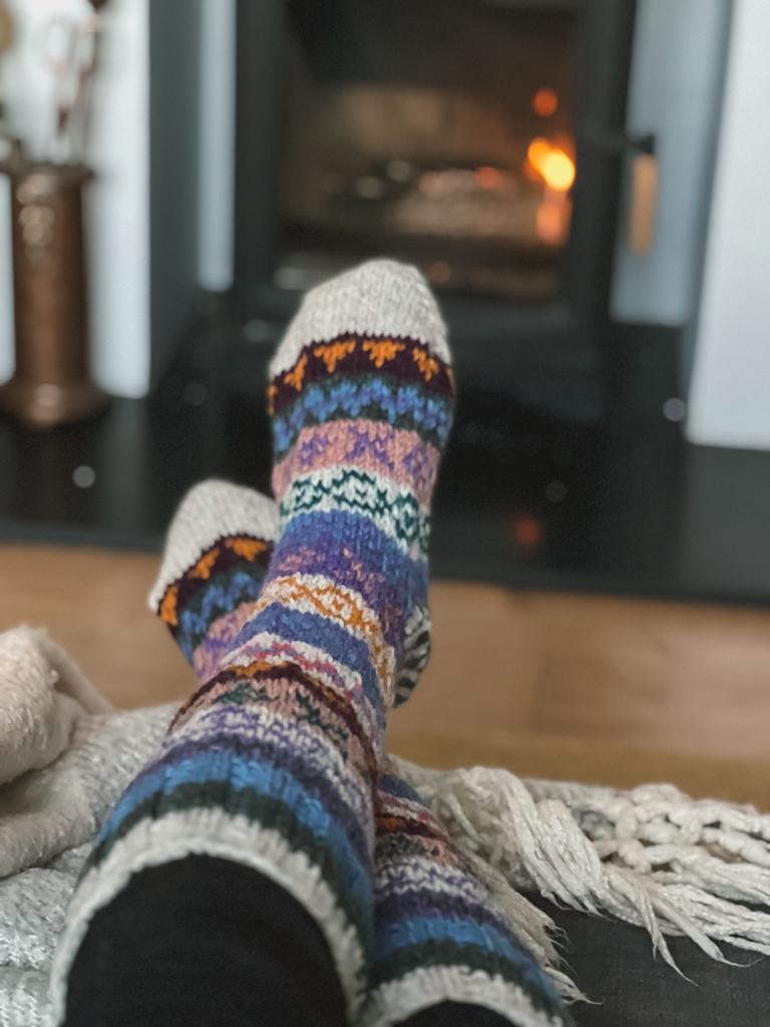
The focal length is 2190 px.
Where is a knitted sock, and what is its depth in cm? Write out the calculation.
Location: (311, 628)
Opposite edges: (59, 997), (403, 268)
Size in pixels = √((403 - 59)² + (997 - 268)²) = 806 px
Real size ≈ 36.0 cm
Distance from the camera = focal length · real size / size in pixels = 2190 · 36.0 / 806 = 97.8 cm
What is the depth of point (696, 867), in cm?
99.7
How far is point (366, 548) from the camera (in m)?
1.095
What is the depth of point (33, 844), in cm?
94.4
